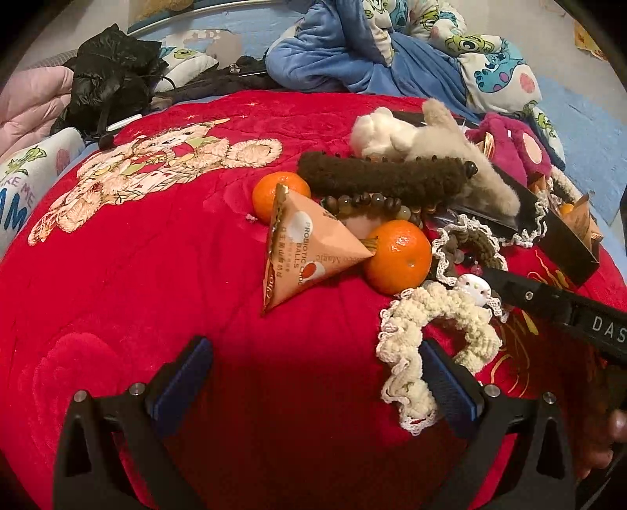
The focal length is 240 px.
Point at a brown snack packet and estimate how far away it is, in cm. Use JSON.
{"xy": [310, 245], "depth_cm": 9.9}
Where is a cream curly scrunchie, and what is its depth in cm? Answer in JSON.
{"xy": [403, 321], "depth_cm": 9.6}
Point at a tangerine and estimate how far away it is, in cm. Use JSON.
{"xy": [399, 266], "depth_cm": 10.8}
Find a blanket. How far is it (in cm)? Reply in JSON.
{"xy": [142, 254], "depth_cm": 12.6}
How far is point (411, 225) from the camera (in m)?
0.12
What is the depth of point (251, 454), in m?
0.07
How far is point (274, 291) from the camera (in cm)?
10.4
